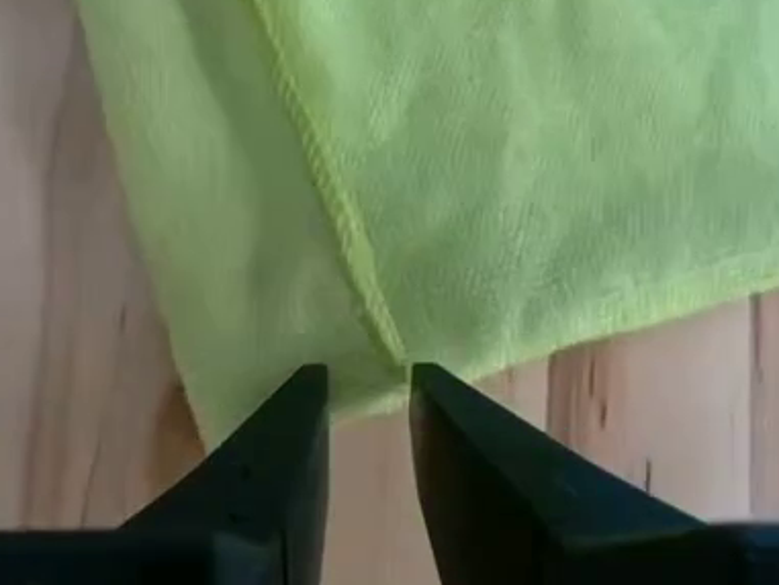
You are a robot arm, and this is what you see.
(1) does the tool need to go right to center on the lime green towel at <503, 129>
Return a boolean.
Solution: true
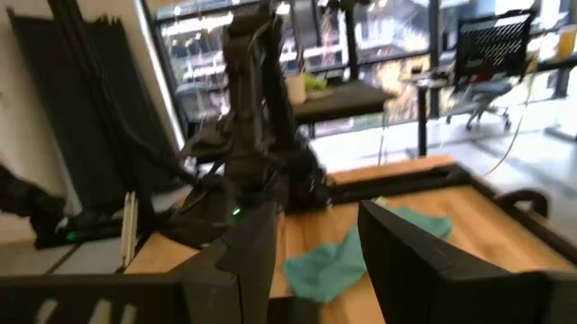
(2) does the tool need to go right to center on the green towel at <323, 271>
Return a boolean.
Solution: true
